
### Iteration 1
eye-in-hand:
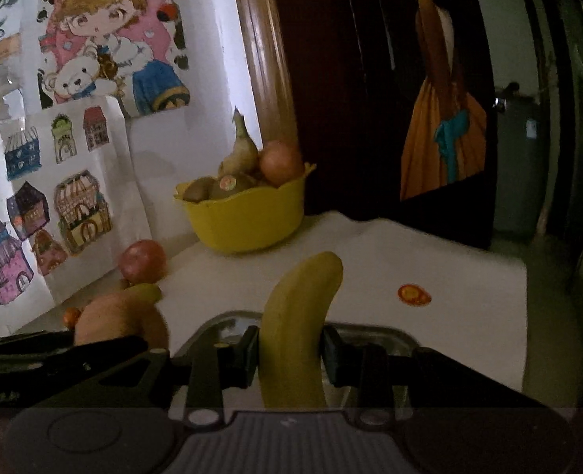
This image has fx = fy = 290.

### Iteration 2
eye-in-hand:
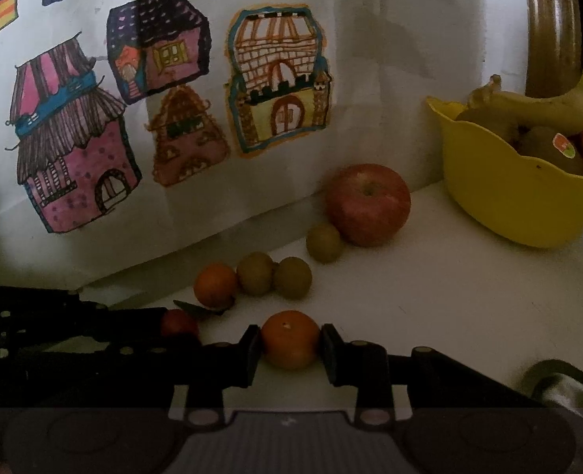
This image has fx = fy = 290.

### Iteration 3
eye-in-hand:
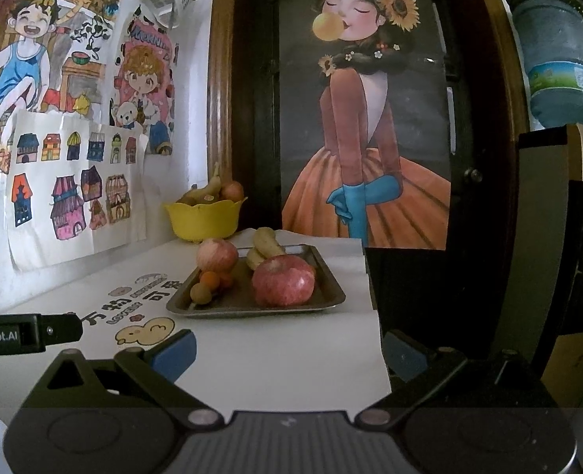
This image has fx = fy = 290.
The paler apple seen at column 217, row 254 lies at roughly 17.2 inches from the camera.
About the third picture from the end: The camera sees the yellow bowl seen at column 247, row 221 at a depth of 14.7 inches.
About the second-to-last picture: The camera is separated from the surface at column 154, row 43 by 5.0 inches.
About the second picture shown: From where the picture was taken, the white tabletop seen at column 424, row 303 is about 7.3 inches away.
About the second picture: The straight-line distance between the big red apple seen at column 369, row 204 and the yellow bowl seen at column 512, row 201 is 5.0 inches.
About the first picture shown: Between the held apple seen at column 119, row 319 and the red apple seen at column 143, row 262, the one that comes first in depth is the held apple.
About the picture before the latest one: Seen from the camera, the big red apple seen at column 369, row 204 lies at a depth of 8.4 inches.
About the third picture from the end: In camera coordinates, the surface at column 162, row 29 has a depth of 14.9 inches.
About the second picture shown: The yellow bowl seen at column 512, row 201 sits 7.4 inches from the camera.
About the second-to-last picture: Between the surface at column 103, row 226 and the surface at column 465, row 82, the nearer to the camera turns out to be the surface at column 103, row 226.
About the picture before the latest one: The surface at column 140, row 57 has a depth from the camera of 5.0 inches.
